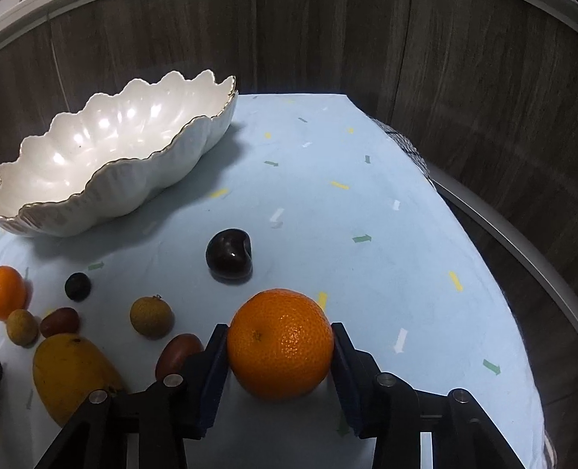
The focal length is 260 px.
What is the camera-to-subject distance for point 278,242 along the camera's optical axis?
172 mm

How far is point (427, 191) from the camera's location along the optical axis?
0.21 meters

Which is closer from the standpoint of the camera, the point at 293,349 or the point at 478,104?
the point at 293,349

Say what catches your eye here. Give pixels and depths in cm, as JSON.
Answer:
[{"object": "dark plum", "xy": [229, 255], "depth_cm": 14.0}, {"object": "white scalloped bowl", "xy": [125, 189], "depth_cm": 14.0}]

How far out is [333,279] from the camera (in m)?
0.15

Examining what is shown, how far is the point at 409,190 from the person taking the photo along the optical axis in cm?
21.2

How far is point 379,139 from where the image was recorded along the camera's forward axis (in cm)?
27.2

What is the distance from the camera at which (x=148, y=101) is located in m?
0.29

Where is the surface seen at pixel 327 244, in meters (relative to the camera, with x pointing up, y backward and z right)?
(-0.006, -0.170, 0.025)

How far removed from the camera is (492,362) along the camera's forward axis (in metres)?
0.11

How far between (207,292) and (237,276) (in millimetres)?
21

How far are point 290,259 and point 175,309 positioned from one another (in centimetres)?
7.5

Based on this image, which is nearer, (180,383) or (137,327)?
(180,383)

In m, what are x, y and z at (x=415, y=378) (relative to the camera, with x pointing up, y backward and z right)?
(-0.071, -0.109, 0.066)

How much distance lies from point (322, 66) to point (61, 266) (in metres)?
0.50

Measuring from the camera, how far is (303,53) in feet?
1.43

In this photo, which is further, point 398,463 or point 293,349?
point 293,349

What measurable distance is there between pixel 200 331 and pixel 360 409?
0.315 feet
